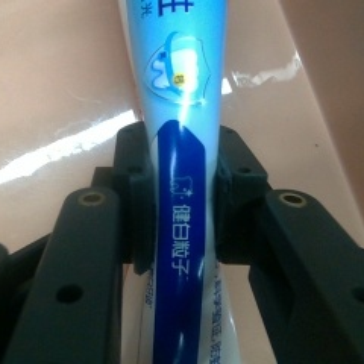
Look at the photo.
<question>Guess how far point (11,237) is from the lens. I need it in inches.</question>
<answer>It's about 5.6 in away.</answer>
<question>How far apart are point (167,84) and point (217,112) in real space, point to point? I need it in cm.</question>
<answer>It comes to 1.7 cm.</answer>
